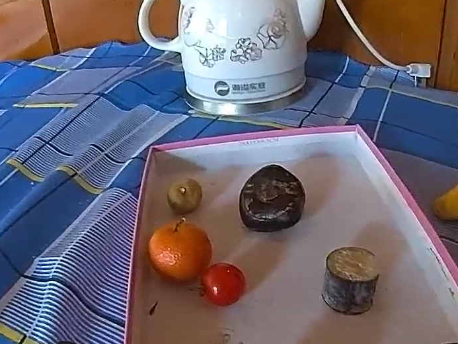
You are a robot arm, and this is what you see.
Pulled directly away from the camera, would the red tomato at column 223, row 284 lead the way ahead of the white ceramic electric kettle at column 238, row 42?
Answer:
no
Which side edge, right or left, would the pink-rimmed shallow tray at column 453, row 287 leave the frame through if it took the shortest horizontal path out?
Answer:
right
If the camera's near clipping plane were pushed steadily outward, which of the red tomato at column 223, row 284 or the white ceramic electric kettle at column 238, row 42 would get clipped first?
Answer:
the red tomato
